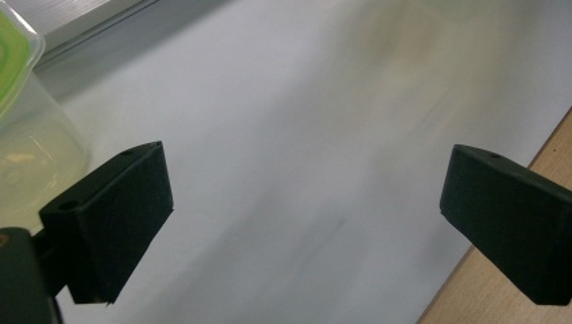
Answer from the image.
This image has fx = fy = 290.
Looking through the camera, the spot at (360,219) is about 13.0 centimetres away.
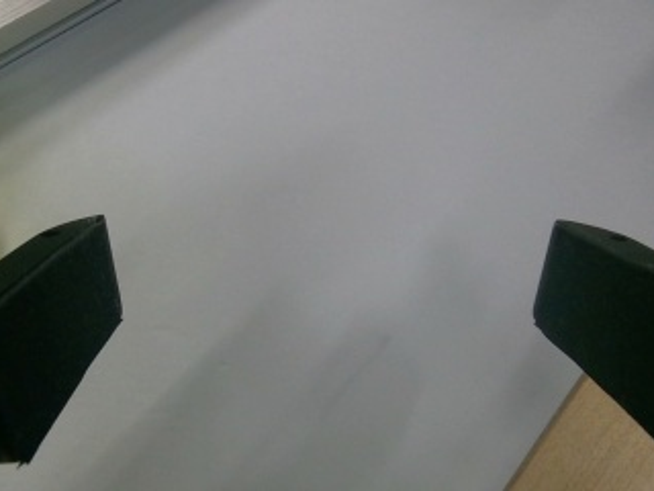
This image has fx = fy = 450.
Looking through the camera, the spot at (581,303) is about 8.7 centimetres away.
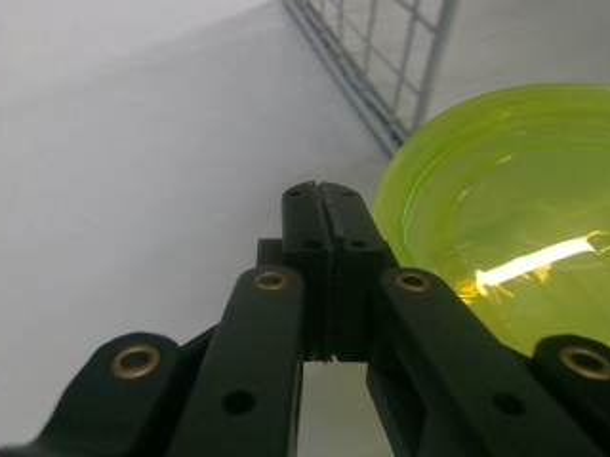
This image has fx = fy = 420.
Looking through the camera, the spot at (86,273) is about 15.9 centimetres away.
